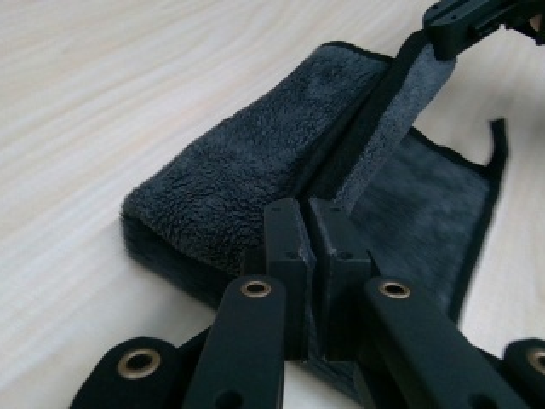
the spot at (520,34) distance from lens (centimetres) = 43.3
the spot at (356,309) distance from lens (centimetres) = 8.0
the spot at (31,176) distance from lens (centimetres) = 20.1
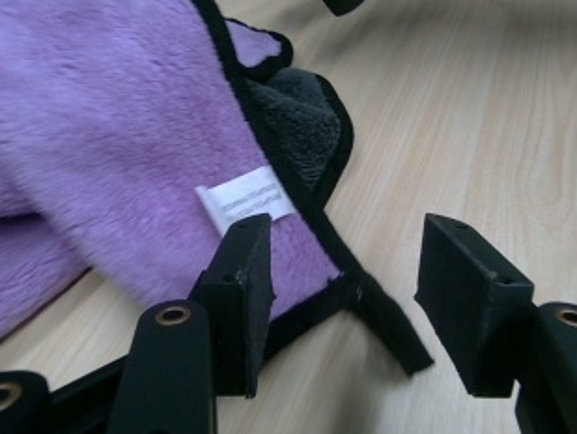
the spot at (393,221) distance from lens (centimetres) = 16.3
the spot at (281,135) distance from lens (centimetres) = 17.6
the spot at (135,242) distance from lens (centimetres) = 14.2
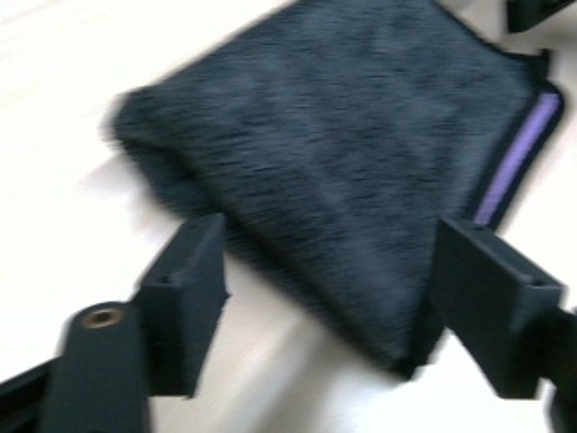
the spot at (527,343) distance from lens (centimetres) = 7.2
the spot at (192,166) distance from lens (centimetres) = 15.4
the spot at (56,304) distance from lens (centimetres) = 14.0
